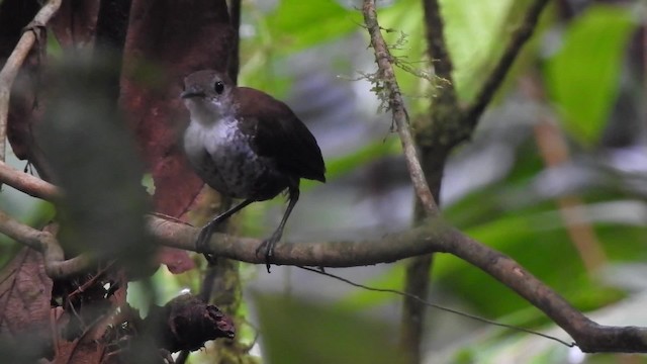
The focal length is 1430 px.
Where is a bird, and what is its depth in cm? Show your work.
Location: (247, 149)
Edges: (198, 72), (289, 215)
Span in the image = √((289 − 198)² + (215 − 72)²) = 169 px
True span ≈ 9.3 cm
Distance from the camera = focal length × true span ÷ span in the image = 1430 × 9.3 ÷ 169 = 78.7 cm
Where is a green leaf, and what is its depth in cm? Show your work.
Location: (589, 70)
Edges: (573, 135), (606, 6)
Span in the image = √((606 − 573)² + (135 − 6)²) = 133 px
True span ≈ 11.5 cm
Distance from the camera = focal length × true span ÷ span in the image = 1430 × 11.5 ÷ 133 = 123.6 cm
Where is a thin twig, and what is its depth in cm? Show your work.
Location: (437, 306)
Edges: (297, 266), (574, 345)
Span in the image = √((574 − 297)² + (345 − 266)²) = 288 px
True span ≈ 12.2 cm
Distance from the camera = focal length × true span ÷ span in the image = 1430 × 12.2 ÷ 288 = 60.6 cm
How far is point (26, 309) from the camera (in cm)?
60.7
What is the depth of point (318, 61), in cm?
168.1
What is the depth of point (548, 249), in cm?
122.6
